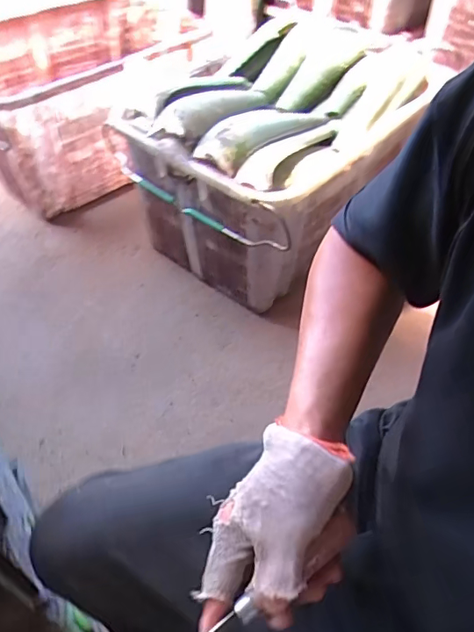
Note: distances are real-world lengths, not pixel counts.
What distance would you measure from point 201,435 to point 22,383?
15.70 inches

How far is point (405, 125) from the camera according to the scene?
1.170 metres

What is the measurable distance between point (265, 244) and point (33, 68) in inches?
51.68

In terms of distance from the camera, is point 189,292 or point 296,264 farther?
point 189,292

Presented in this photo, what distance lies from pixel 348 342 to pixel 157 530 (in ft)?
0.792

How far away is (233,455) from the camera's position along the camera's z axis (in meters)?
0.482

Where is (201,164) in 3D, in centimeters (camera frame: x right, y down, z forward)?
(-6.9, -29.2, 95.4)

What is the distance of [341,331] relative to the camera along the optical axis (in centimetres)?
37.3

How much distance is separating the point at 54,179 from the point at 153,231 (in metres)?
0.359

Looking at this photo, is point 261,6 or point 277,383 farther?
point 261,6

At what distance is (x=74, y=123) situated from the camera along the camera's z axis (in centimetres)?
131.0

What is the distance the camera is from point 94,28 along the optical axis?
6.667 feet

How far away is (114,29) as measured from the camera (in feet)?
6.848

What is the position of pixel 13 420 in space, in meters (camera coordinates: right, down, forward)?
(-0.442, 0.208, 0.979)

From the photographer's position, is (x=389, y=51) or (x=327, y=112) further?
(x=389, y=51)

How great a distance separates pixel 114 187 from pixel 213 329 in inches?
28.29

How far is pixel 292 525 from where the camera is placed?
0.981ft

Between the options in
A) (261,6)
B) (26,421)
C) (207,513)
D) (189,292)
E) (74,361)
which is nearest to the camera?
(207,513)

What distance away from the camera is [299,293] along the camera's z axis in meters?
1.183

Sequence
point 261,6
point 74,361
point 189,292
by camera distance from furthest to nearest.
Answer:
point 261,6 > point 189,292 > point 74,361

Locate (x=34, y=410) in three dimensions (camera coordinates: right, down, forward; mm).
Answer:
(-400, 186, 978)

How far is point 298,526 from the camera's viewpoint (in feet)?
0.979

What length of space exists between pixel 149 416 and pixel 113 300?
0.337 m
